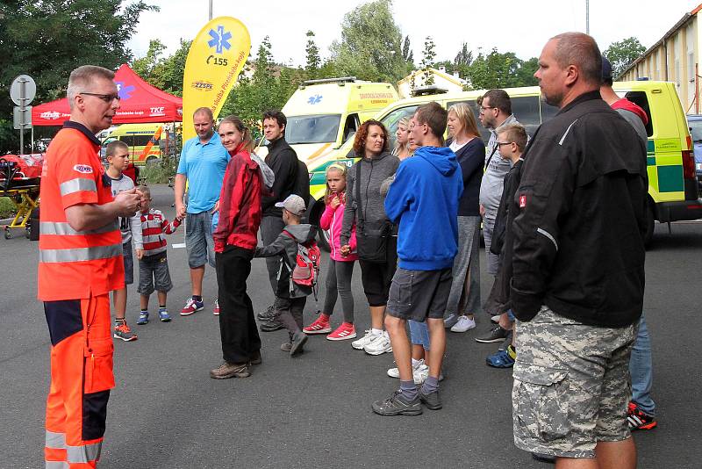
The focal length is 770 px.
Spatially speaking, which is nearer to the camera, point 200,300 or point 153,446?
point 153,446

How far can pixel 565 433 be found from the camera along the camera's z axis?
2979 mm

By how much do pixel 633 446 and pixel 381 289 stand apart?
11.3 feet

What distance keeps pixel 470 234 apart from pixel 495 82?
20.9m

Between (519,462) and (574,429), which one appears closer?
(574,429)

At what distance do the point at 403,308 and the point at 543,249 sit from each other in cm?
213

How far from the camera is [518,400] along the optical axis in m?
3.09

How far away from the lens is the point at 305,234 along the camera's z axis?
6664 millimetres

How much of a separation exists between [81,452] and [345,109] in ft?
34.9

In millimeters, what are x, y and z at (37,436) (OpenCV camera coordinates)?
(-1897, 1218, 4668)

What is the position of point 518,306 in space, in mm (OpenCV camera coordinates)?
(663, 287, 3061)

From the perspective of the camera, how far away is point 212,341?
22.9 feet

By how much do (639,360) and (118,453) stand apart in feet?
10.0

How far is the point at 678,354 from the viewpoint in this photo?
6156 millimetres

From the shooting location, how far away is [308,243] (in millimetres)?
6746

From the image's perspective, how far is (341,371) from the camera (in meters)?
5.98

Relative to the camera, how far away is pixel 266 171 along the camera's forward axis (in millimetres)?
6320

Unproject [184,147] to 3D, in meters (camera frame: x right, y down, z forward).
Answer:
(-1.72, -0.90, 7.99)

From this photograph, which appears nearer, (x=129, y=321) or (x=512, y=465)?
(x=512, y=465)

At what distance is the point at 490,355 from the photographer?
6273 millimetres

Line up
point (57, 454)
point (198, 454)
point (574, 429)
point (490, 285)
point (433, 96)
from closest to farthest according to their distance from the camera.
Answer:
point (574, 429), point (57, 454), point (198, 454), point (490, 285), point (433, 96)

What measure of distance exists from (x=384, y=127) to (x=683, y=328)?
10.7ft

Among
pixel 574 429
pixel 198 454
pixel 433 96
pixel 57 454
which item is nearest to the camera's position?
pixel 574 429
